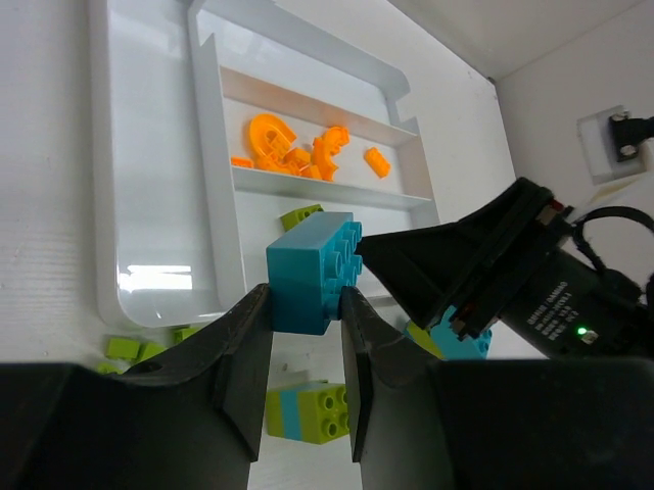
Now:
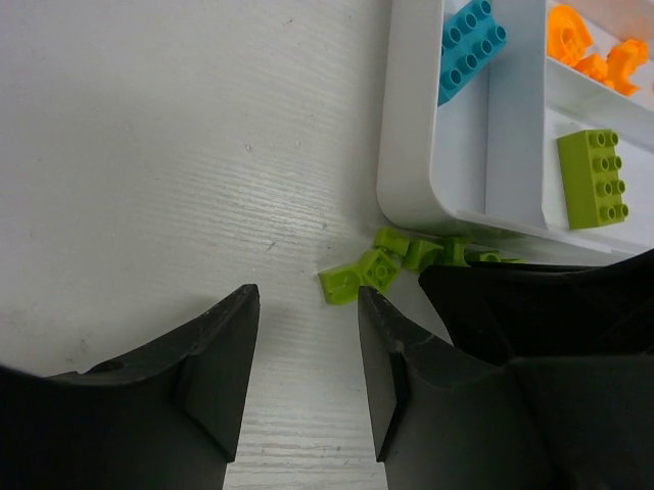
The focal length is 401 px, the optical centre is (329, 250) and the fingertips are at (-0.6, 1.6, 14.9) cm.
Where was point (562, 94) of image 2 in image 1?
[271, 185]
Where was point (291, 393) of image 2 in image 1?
out of view
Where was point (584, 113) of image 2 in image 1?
[299, 193]
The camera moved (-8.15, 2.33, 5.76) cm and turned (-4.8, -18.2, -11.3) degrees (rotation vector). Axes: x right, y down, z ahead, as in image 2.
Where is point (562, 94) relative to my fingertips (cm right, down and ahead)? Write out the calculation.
Match in image 1: (271, 185)
Lens distortion: small
With the camera's turn undone = (271, 185) rotated by (4.8, 18.2, 11.3) degrees = (417, 151)
Shift in x = 417 - 562 = -145 px
Pixels from centre = 417 - 329 = 88 px
Depth = (focal length × move right - pixels from centre × move ahead) / shift = (401 × (-8.15) - 88 × 5.76) / (-145) = (-3268.15 - 506.88) / (-145) = -3775.03 / (-145) = 26.0 cm
Right of the camera ≈ 15.3 cm
Down from the camera ≈ -10.3 cm
From the fingertips = (right, down, depth) - fingertips = (15.3, -10.3, 26.0) - (-0.6, 1.6, 14.9) = (15.9, -11.9, 11.1) cm
Between the fingers? no
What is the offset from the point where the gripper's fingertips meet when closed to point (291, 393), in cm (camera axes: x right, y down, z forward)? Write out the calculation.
Match in image 1: out of view, so can't triangulate
Depth ≈ 18.1 cm
Right of the camera = (x - centre x) × depth / focal length = (291 - 329) × 18.1 / 401 = -1.7 cm
Down from the camera = (y - centre y) × depth / focal length = (393 - 250) × 18.1 / 401 = 6.5 cm
From the fingertips = (right, down, depth) - fingertips = (-1.7, 6.5, 18.1) - (-0.6, 1.6, 14.9) = (-1.1, 4.9, 3.2) cm
Between the fingers? no
